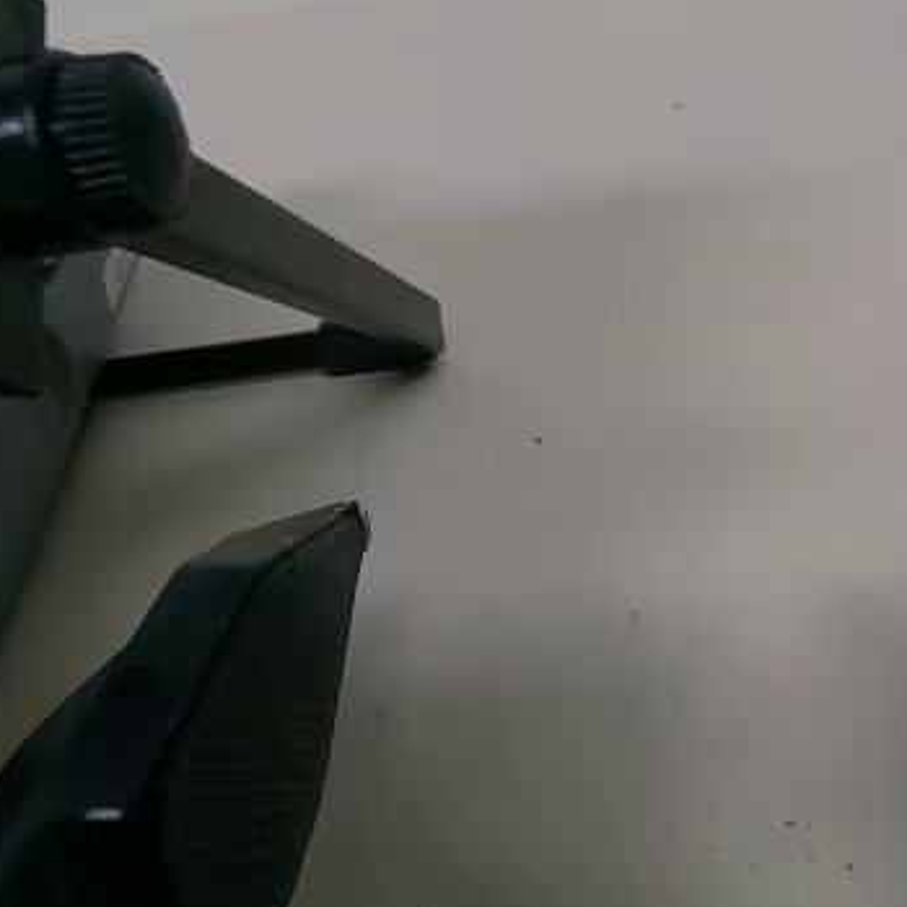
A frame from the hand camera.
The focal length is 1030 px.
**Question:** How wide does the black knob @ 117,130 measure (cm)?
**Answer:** ~1.1 cm

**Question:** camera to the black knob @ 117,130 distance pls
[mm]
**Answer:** ~83 mm

